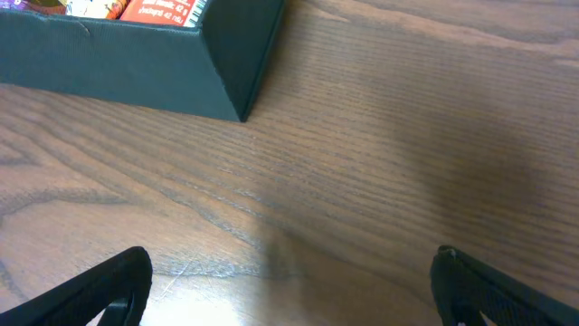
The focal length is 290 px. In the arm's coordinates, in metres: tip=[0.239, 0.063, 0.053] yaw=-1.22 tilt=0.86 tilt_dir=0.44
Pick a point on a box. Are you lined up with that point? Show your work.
Box: pixel (179, 69)
Spot straight below the gripper: (299, 280)
Error right in the image ≈ -0.058 m
Error up in the image ≈ 0.099 m
Image right, in the arm's axes = (cos(yaw), sin(yaw)) = (cos(-1.22), sin(-1.22)) = (0.344, -0.939)
Image up, in the arm's axes = (-sin(yaw), cos(yaw)) = (0.939, 0.344)
Move = error right × image right + error up × image up = -0.058 × (0.344, -0.939) + 0.099 × (0.939, 0.344) = (0.073, 0.089) m
Target = tip + move = (0.239, 0.063) + (0.073, 0.089) = (0.312, 0.152) m
Distance to move = √(0.073² + 0.089²) = 0.115 m
Lined up (within 0.02 m)? 0.115 ≥ 0.02, so no
